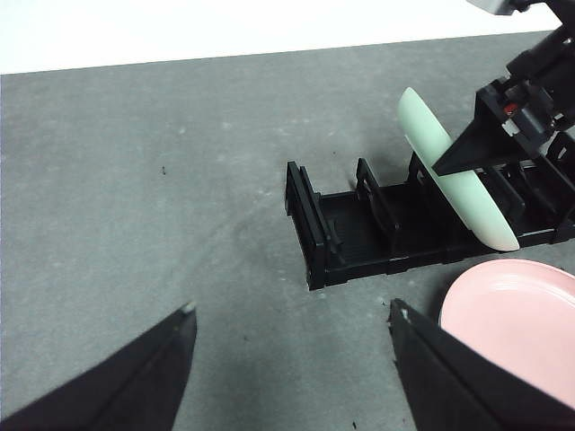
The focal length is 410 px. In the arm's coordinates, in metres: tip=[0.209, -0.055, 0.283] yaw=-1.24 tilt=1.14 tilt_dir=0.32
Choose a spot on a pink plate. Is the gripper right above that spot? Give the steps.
Pink plate: at (521, 314)
Spot straight below the gripper: below the image
Error right in the image ~ 0.237 m
Error up in the image ~ 0.159 m
Image right, in the arm's axes = (cos(yaw), sin(yaw)) = (cos(-1.24), sin(-1.24)) = (0.325, -0.946)
Image up, in the arm's axes = (-sin(yaw), cos(yaw)) = (0.946, 0.325)
Move = error right * image right + error up * image up = 0.237 * (0.325, -0.946) + 0.159 * (0.946, 0.325) = (0.227, -0.173) m
Target = tip + move = (0.209, -0.055) + (0.227, -0.173) = (0.436, -0.228) m
Length of the move = sqrt(0.227**2 + (-0.173)**2) = 0.285 m
Lined up (within 0.02 m)? 0.285 >= 0.02, so no
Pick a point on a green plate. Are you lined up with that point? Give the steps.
Green plate: at (458, 180)
Spot straight below the gripper: below the image
Error right in the image ~ 0.140 m
Error up in the image ~ 0.199 m
Image right, in the arm's axes = (cos(yaw), sin(yaw)) = (cos(-1.24), sin(-1.24)) = (0.325, -0.946)
Image up, in the arm's axes = (-sin(yaw), cos(yaw)) = (0.946, 0.325)
Move = error right * image right + error up * image up = 0.140 * (0.325, -0.946) + 0.199 * (0.946, 0.325) = (0.234, -0.068) m
Target = tip + move = (0.209, -0.055) + (0.234, -0.068) = (0.443, -0.123) m
Length of the move = sqrt(0.234**2 + (-0.068)**2) = 0.244 m
Lined up (within 0.02 m)? 0.244 >= 0.02, so no
